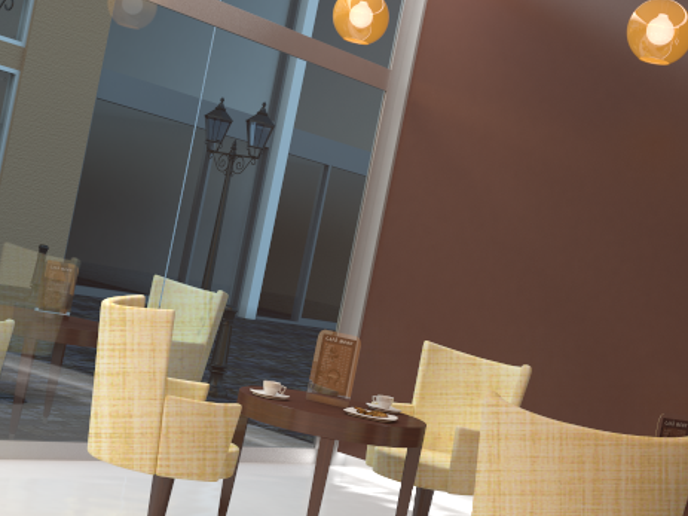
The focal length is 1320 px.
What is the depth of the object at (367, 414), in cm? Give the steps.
Opposite edges: (344, 411), (398, 418)
Actual size ~ 24.7 cm
Size in the image = sqrt((398 - 344)**2 + (418 - 411)**2) = 54 px
Depth = focal length * actual size / size in the image = 1320 * 24.7 / 54 = 603.8 cm
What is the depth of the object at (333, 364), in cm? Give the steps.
Opposite edges: (339, 332), (327, 395)
Actual size ~ 29.5 cm
Size in the image = sqrt((339 - 327)**2 + (395 - 332)**2) = 64 px
Depth = focal length * actual size / size in the image = 1320 * 29.5 / 64 = 608.4 cm
